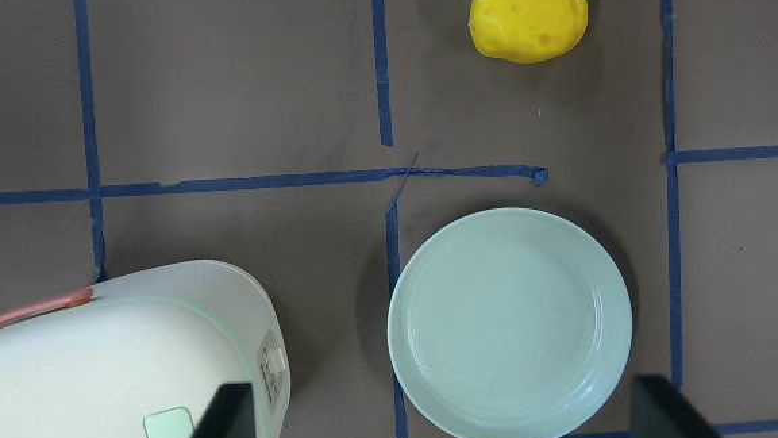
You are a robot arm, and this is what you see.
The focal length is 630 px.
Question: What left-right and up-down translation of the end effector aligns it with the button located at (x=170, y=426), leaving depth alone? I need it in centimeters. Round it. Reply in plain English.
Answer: 13cm left and 11cm down in the gripper's frame.

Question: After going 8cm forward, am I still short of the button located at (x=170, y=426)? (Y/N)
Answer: Y

